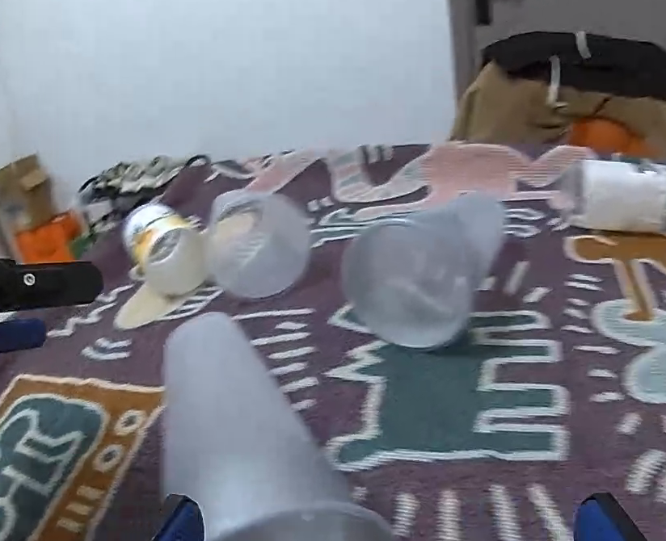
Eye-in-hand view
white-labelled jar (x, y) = (x=617, y=195)
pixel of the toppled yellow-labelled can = (x=160, y=248)
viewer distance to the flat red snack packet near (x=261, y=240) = Flat red snack packet not visible
